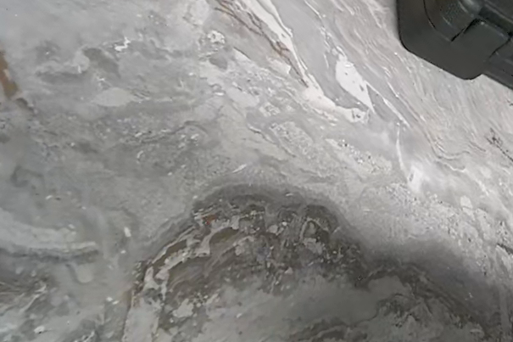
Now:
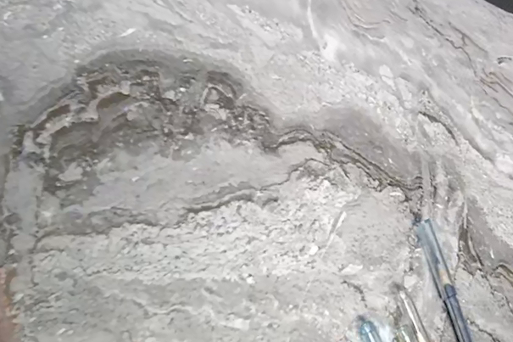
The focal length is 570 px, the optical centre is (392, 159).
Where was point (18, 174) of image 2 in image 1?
[137, 310]
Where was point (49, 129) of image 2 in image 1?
[167, 265]
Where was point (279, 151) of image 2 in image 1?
[368, 286]
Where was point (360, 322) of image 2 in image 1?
out of view
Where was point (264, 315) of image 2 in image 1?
out of view
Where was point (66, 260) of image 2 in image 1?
out of view
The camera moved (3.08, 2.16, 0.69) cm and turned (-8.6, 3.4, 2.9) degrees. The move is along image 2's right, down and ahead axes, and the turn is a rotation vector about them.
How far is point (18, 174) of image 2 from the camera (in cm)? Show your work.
Match in image 1: (137, 310)
Lens distortion: small, but non-square pixels can throw off triangulation
Depth by eye ≈ 21.3 cm
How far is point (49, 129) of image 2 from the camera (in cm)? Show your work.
Match in image 1: (167, 265)
Lens distortion: small, but non-square pixels can throw off triangulation
Depth by eye ≈ 22.5 cm
